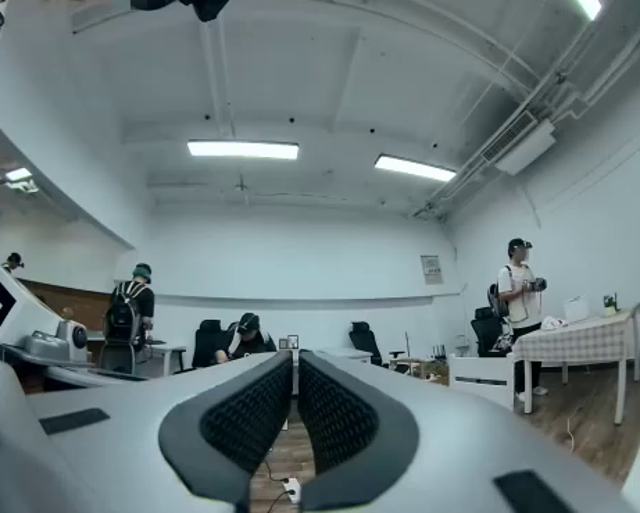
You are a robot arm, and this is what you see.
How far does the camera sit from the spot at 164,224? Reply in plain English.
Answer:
From the viewpoint of this photo, the spot at 164,224 is 290.4 cm away.
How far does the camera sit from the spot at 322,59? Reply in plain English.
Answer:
From the viewpoint of this photo, the spot at 322,59 is 165.7 cm away.
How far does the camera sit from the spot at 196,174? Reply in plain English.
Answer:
From the viewpoint of this photo, the spot at 196,174 is 284.3 cm away.
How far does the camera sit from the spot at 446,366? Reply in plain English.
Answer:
From the viewpoint of this photo, the spot at 446,366 is 307.5 cm away.
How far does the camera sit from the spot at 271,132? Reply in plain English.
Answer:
From the viewpoint of this photo, the spot at 271,132 is 241.3 cm away.
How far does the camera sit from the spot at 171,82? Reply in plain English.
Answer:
From the viewpoint of this photo, the spot at 171,82 is 154.8 cm away.
